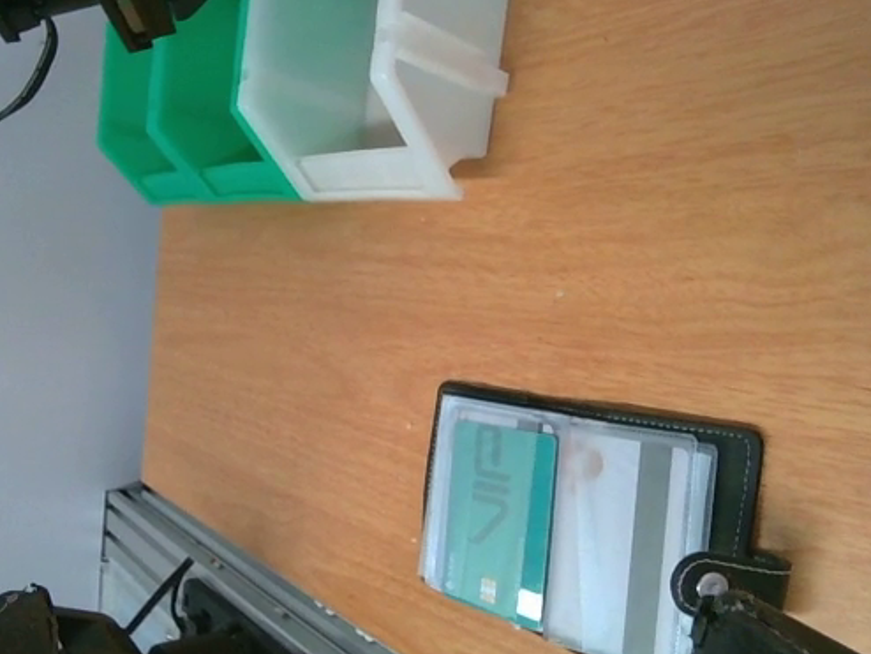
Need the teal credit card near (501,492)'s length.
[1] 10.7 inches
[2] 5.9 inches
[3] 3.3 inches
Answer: 3
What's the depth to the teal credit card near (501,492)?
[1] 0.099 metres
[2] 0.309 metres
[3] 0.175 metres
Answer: 2
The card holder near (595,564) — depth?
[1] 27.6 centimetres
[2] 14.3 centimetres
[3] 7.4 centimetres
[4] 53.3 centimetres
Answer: 1
